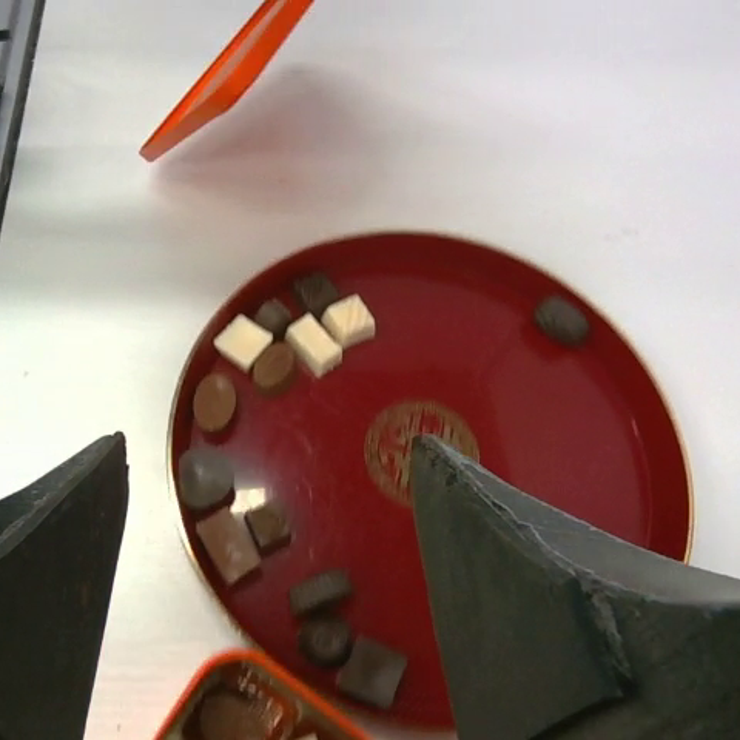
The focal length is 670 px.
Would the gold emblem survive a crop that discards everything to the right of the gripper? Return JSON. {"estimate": "no"}
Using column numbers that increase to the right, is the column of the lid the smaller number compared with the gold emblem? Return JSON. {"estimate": "yes"}
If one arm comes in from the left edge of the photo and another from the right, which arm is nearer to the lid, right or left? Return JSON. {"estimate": "left"}
